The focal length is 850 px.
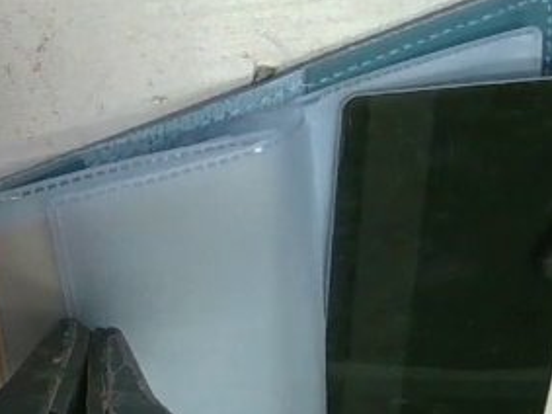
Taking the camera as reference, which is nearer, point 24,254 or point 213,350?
point 24,254

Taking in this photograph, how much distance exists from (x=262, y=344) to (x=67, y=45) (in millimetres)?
73

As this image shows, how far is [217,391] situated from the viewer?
6.74 inches

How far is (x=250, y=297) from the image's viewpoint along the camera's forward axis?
0.17 meters

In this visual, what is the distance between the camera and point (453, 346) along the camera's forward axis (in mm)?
192

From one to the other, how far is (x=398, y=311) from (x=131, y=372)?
8.4cm

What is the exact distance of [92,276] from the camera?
0.15 m

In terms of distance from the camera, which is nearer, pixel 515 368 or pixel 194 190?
pixel 194 190

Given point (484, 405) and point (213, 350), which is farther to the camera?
point (484, 405)

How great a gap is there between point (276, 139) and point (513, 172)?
52 millimetres

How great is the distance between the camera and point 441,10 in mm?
170

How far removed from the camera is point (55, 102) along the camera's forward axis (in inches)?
5.32

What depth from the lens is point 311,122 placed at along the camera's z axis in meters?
0.16

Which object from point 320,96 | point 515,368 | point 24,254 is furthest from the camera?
point 515,368

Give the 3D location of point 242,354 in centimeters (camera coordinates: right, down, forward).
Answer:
(-0.7, 3.0, 17.1)

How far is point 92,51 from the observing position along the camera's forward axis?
0.442 feet

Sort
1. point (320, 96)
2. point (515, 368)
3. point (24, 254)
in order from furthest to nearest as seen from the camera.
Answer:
point (515, 368), point (320, 96), point (24, 254)

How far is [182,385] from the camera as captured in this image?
16.6 centimetres

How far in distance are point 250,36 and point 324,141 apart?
0.084 ft

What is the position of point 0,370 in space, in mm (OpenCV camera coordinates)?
(-50, 30, 147)

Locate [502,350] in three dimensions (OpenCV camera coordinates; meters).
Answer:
(0.049, 0.032, 0.196)

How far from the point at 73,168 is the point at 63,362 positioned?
0.127 feet
